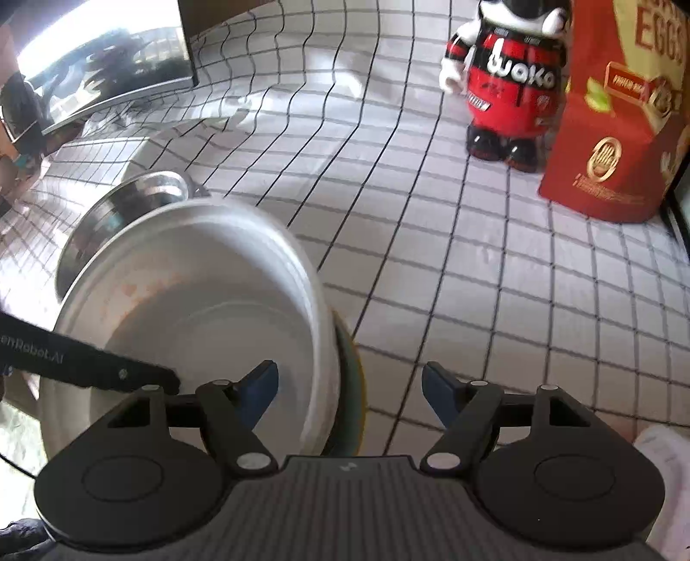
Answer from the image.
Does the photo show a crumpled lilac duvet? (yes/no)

No

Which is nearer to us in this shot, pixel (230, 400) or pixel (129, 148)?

Pixel (230, 400)

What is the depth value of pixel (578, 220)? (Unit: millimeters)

About 244 millimetres

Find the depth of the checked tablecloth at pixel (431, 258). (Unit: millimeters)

About 245 millimetres

